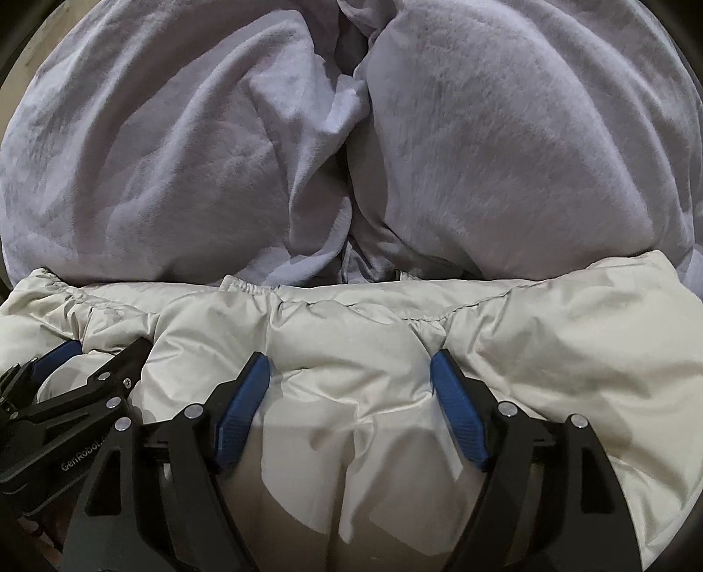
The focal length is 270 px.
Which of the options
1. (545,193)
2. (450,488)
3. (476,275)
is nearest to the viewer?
(450,488)

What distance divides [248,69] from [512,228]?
0.535 feet

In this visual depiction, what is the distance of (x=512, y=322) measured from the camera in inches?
3.91

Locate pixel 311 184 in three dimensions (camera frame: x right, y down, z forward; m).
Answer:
(-0.023, -0.058, 0.145)

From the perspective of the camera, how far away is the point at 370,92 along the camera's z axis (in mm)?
112

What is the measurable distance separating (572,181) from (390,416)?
0.126 meters

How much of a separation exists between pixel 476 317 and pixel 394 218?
0.073 m

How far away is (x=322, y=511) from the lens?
0.068 m

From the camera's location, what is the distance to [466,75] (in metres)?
0.076

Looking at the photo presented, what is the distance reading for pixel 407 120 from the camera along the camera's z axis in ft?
0.343

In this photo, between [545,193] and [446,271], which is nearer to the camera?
[545,193]

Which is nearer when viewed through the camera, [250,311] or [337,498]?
[337,498]

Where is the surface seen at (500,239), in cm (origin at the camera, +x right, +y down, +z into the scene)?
(7.5, -2.3, 12.0)

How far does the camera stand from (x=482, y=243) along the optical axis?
0.417ft

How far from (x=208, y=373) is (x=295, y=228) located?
100 millimetres

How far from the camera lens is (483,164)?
0.099 m

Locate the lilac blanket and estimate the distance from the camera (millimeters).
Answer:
(505, 145), 88 millimeters

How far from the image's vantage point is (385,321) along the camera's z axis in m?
0.114
